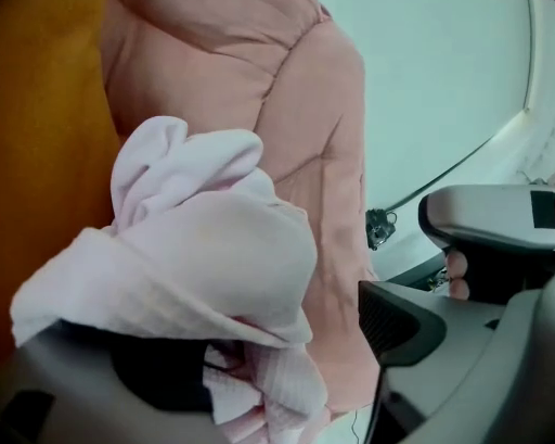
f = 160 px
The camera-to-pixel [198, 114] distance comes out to 18cm.
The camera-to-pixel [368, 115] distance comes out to 59cm.
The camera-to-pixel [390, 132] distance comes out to 67cm.
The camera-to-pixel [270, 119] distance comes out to 23cm.
